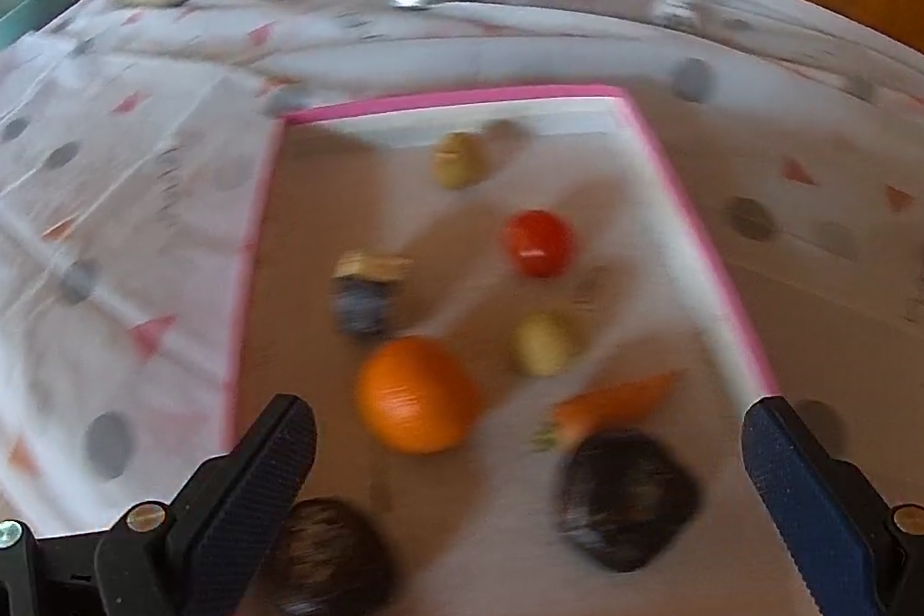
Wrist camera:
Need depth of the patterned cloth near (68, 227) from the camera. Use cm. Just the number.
25.2
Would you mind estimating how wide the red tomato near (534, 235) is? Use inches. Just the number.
1.2
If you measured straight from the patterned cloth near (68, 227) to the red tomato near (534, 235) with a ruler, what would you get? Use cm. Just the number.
27.8
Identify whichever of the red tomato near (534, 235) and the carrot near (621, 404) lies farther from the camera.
red tomato
